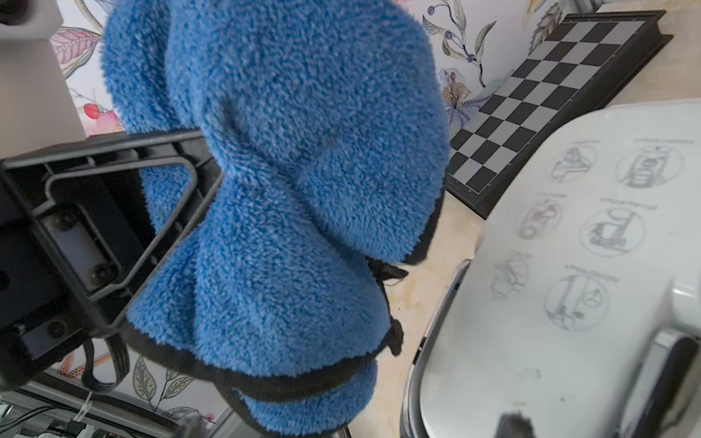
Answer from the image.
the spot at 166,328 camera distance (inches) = 4.0
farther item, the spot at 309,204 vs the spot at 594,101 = spot at 594,101
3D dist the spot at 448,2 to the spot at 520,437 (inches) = 24.9
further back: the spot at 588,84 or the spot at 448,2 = spot at 448,2
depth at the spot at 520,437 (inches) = 3.3
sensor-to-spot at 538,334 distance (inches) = 5.7
